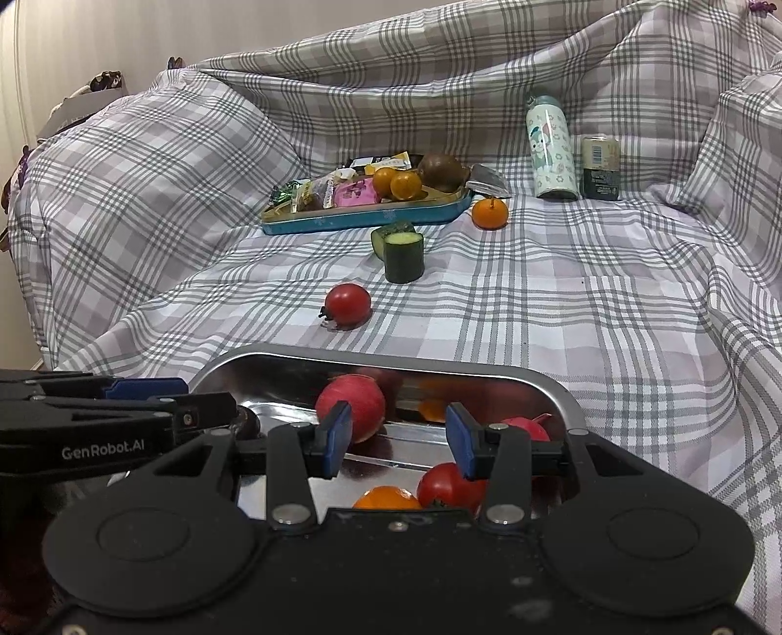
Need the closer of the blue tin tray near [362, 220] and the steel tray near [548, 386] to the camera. the steel tray
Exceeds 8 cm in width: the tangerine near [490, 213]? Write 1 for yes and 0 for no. 0
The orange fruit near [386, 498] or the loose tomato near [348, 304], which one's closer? the orange fruit
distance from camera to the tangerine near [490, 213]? 39.1 cm
